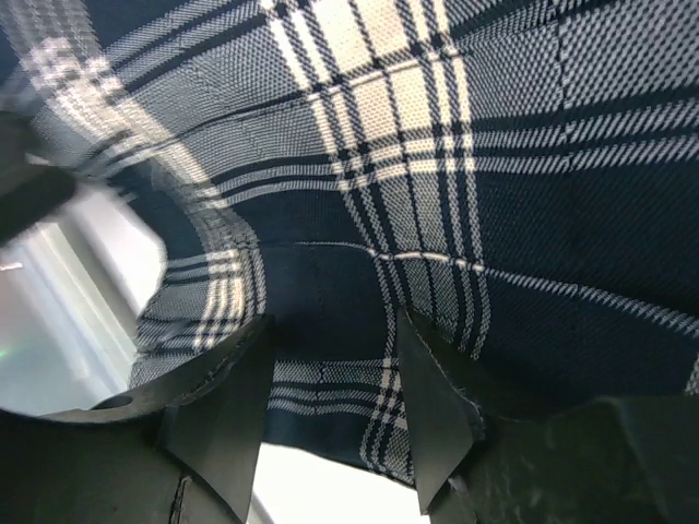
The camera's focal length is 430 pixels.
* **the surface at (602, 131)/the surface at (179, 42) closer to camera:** surface at (602, 131)
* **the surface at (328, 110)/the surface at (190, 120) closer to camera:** surface at (328, 110)
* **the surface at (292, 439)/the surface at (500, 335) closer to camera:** surface at (500, 335)
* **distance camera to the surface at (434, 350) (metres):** 0.103
